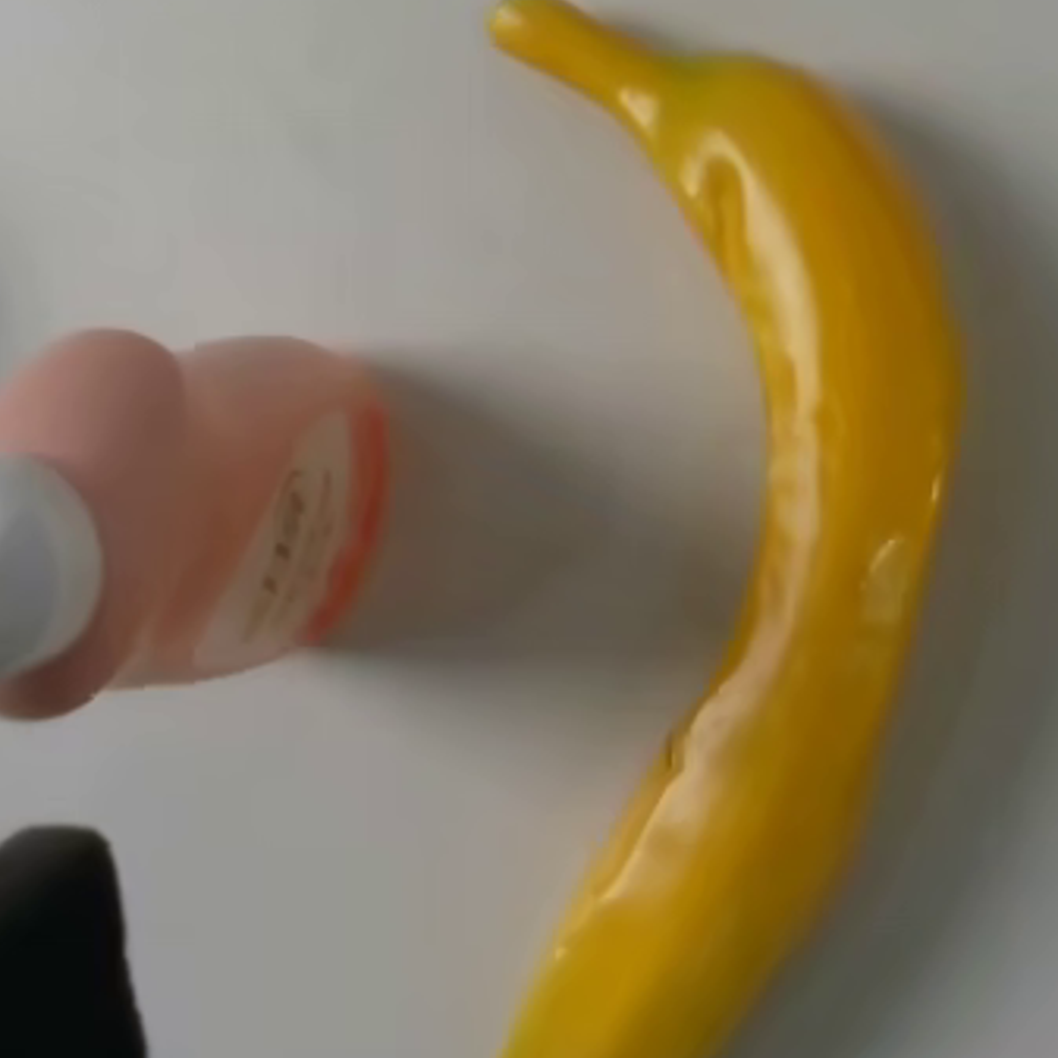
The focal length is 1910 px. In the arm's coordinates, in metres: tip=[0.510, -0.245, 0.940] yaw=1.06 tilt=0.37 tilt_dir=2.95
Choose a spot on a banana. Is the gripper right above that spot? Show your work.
Banana: pixel (817, 488)
Spot straight below the gripper: (925, 531)
Gap right in the picture ≈ -0.017 m
Gap up in the picture ≈ 0.008 m
Picture right, in the arm's axes = (cos(yaw), sin(yaw)) = (cos(1.06), sin(1.06)) = (0.489, 0.872)
Picture up, in the arm's axes = (-sin(yaw), cos(yaw)) = (-0.872, 0.489)
Move = gap right * picture right + gap up * picture up = -0.017 * (0.489, 0.872) + 0.008 * (-0.872, 0.489) = (-0.015, -0.011) m
Target = tip + move = (0.510, -0.245) + (-0.015, -0.011) = (0.495, -0.256) m
Length of the move = sqrt((-0.015)^2 + (-0.011)^2) = 0.019 m
Lined up (within 0.02 m)? 0.019 < 0.02, so yes
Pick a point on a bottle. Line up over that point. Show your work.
Bottle: pixel (142, 519)
Spot straight below the gripper: (925, 531)
Gap right in the picture ≈ -0.099 m
Gap up in the picture ≈ 0.009 m
Picture right, in the arm's axes = (cos(yaw), sin(yaw)) = (cos(1.06), sin(1.06)) = (0.489, 0.872)
Picture up, in the arm's axes = (-sin(yaw), cos(yaw)) = (-0.872, 0.489)
Move = gap right * picture right + gap up * picture up = -0.099 * (0.489, 0.872) + 0.009 * (-0.872, 0.489) = (-0.056, -0.082) m
Target = tip + move = (0.510, -0.245) + (-0.056, -0.082) = (0.454, -0.327) m
Length of the move = sqrt((-0.056)^2 + (-0.082)^2) = 0.099 m
Already lined up (within 0.02 m)? 0.099 >= 0.02, so no
